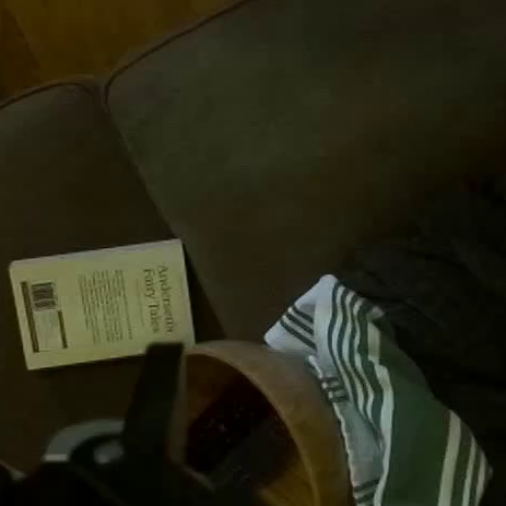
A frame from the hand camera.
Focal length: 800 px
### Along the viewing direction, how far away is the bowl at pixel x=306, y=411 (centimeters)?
76.2 cm

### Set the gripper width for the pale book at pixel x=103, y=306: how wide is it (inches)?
5.1 in

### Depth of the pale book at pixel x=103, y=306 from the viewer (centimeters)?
92.9 cm

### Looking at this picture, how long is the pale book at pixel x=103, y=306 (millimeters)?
204 mm

